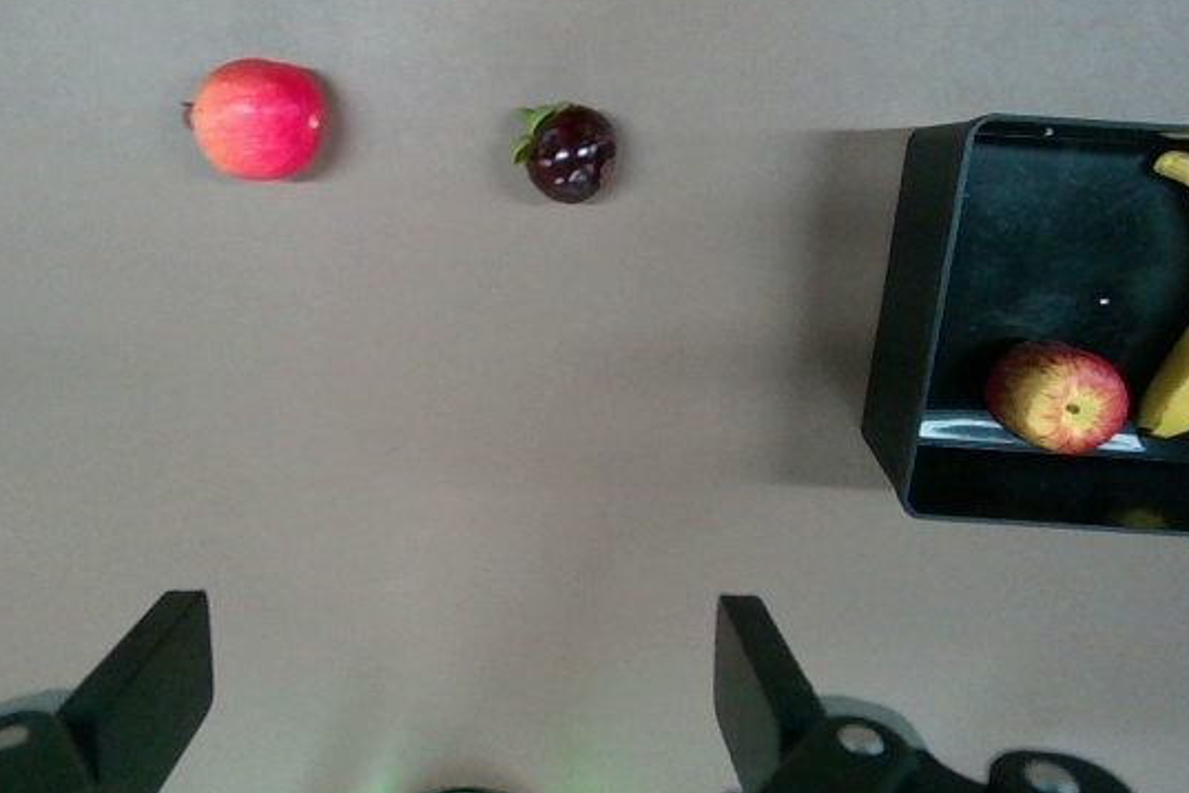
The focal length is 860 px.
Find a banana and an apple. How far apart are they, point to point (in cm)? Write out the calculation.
Banana: at (1181, 399), depth ≈ 56.8 cm
Apple: at (1057, 395), depth ≈ 53.9 cm
Offset across the image ≈ 10.2 cm
Depth offset = 56.8 − 53.9 = 2.9 cm
Distance = √(offset across the image² + depth offset²) = √(10.2² + 2.9²) = 10.6 cm
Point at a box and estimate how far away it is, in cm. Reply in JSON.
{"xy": [1037, 227], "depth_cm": 57.7}
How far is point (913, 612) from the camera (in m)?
0.651
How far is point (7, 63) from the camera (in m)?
0.578
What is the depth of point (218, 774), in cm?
71.4
